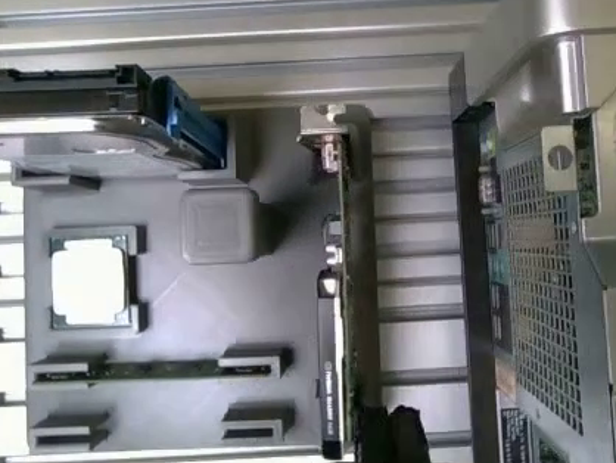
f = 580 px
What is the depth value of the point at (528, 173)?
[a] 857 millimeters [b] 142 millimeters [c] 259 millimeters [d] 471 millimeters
c
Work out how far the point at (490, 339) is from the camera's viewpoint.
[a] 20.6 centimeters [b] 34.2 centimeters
b
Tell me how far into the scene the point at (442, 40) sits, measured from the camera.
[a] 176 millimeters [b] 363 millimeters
b
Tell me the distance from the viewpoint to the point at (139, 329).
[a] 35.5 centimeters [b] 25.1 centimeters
a
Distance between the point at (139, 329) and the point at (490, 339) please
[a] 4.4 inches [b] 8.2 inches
b
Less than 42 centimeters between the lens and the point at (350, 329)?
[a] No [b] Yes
b
